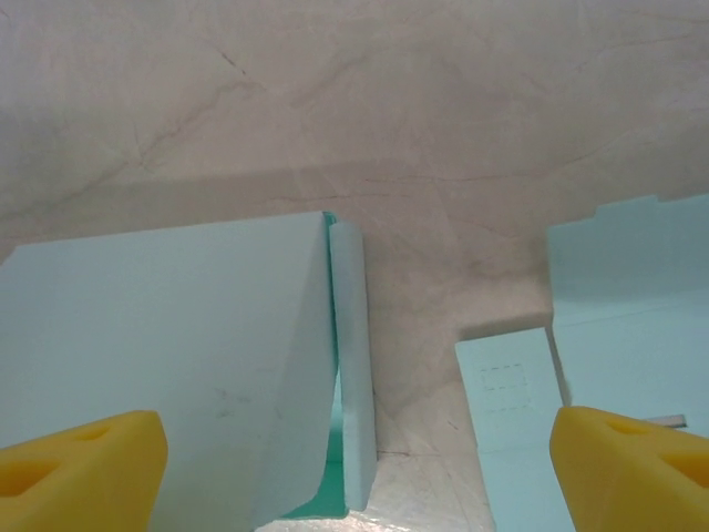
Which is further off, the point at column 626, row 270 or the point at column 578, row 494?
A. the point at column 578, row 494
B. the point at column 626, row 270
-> B
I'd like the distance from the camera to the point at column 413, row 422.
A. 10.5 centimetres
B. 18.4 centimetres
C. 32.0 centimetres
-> B
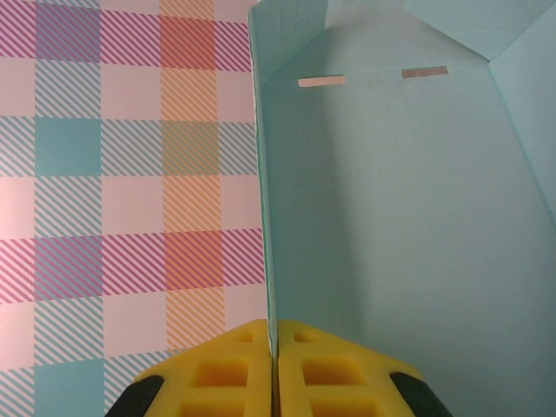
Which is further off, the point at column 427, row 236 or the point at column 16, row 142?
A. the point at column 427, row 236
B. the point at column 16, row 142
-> B
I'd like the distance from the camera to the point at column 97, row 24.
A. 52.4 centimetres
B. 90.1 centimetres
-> A
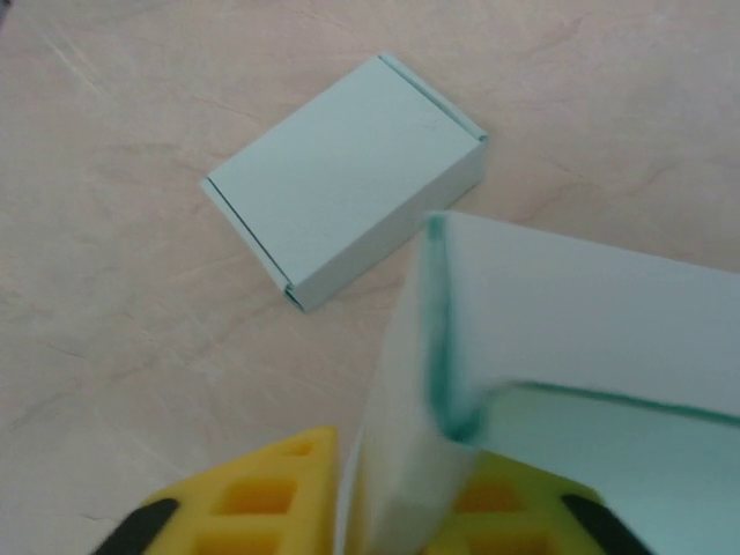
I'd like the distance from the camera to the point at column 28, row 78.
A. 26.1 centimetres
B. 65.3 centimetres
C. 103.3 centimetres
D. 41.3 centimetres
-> D
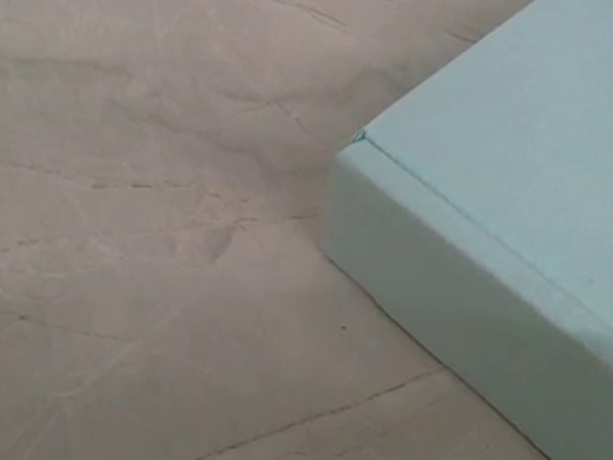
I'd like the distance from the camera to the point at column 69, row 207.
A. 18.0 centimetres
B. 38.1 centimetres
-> A
